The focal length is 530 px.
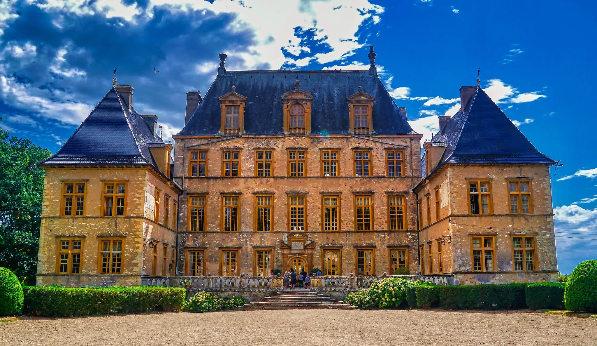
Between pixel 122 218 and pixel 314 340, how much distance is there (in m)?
16.8

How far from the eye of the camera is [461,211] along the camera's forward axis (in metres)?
27.3

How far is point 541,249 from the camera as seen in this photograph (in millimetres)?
27281

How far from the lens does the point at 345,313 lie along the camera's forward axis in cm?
2116

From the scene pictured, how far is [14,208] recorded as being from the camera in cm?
3350

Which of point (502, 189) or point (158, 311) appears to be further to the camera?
point (502, 189)

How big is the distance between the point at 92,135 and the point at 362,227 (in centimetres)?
1690

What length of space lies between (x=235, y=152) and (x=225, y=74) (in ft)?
24.1

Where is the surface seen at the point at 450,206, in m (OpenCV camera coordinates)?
(7.78, 1.71, 27.31)

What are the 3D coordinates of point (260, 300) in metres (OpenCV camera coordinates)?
(-1.87, 6.22, 26.09)

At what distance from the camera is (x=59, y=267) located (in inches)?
1061

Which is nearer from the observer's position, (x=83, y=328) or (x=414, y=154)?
(x=83, y=328)

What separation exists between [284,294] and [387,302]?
17.5ft

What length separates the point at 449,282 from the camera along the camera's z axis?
2703 centimetres

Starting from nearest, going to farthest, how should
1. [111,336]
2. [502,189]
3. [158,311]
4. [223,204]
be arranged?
[111,336], [158,311], [502,189], [223,204]

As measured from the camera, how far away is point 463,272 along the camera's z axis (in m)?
26.8

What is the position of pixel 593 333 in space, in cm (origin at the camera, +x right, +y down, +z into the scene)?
(806, 437, 1462)

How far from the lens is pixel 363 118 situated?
1385 inches

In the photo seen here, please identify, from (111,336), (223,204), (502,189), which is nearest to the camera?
(111,336)

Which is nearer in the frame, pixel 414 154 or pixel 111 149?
pixel 111 149

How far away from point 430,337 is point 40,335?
1074 cm

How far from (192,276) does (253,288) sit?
315cm

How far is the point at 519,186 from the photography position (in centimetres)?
2797
